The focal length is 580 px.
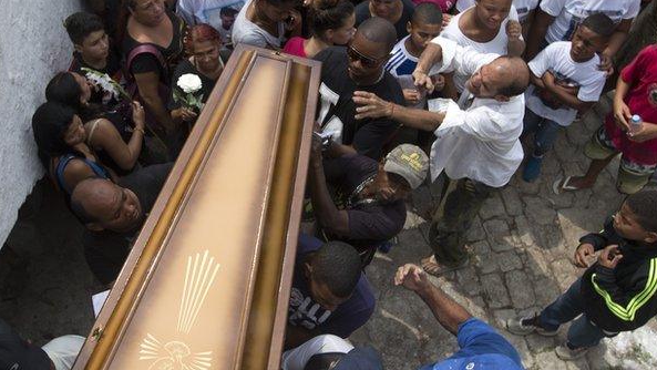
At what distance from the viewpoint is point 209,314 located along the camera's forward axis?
2062 millimetres

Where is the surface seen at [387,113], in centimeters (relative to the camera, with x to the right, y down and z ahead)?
(34, -43, 347)

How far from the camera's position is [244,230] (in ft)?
7.43

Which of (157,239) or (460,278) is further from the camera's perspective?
(460,278)

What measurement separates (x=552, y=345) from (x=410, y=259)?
1120 mm

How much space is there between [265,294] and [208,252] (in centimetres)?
27

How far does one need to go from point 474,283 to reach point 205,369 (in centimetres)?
303

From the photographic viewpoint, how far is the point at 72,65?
3.81m

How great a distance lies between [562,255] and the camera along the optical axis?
15.8 feet

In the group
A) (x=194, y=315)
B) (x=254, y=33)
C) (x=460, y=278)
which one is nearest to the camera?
(x=194, y=315)

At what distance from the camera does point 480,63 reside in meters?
3.87

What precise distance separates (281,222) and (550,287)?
3.01 meters

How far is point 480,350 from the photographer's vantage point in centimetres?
286

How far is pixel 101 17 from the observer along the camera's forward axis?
463 centimetres

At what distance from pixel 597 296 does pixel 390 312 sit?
136cm

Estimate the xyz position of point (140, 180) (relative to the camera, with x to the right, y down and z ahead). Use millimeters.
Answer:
(-1097, -29, 3257)

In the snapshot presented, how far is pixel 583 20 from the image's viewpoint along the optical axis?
14.4ft

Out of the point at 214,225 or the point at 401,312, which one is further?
the point at 401,312

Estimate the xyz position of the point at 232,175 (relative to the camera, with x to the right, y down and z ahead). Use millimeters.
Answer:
(-410, -41, 2400)

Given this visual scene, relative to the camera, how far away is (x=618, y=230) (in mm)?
3370

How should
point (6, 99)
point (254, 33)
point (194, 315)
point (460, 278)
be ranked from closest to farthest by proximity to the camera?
point (194, 315), point (6, 99), point (254, 33), point (460, 278)

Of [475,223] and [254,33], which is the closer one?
[254,33]

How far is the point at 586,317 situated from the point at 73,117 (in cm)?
341
